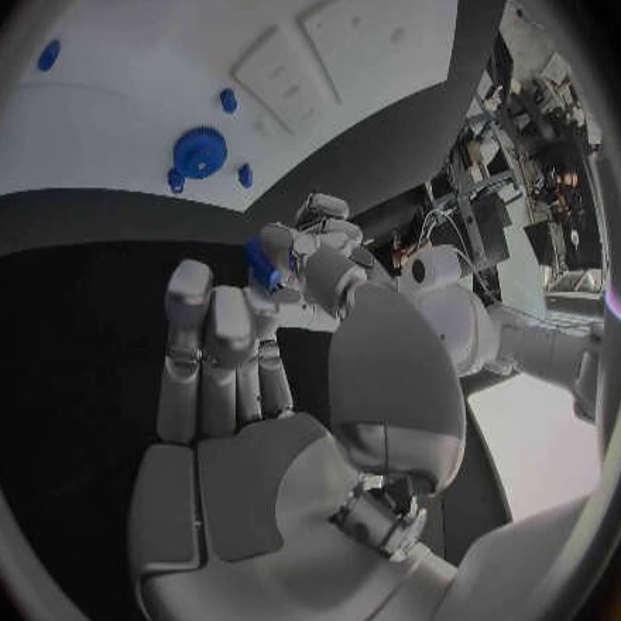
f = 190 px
> Say which is more distant from the camera: the surface at (x=216, y=113) or the surface at (x=353, y=189). Answer in a sentence.
The farther one is the surface at (x=353, y=189).
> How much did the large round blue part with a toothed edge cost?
I can't tell its price from the photo.
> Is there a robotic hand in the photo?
Yes, a grey robotic hand is in view.
> For the point at (x=198, y=153) and the surface at (x=288, y=117), which is farther from the camera? Tell me briefly.
The surface at (x=288, y=117), by depth.
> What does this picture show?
A grey robotic hand holds a small blue part near a white surface with several other blue parts on it, with a cluttered workspace in the background.
> Give the depth of the surface at (x=154, y=146) relative to the camera. Tell me briefly.
Somewhere near 12.1cm.
> Which of the surface at (x=408, y=163) and the surface at (x=446, y=203) is at the front, depth-wise? Tell me briefly.
the surface at (x=408, y=163)
